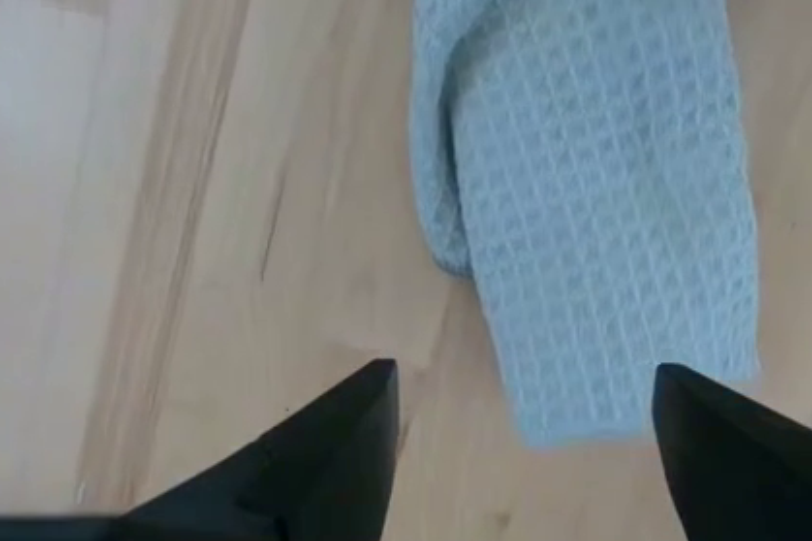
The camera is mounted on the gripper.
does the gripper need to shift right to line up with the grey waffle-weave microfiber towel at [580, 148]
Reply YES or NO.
YES
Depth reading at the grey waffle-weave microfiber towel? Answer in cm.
19 cm
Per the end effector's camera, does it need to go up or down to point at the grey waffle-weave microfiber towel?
up
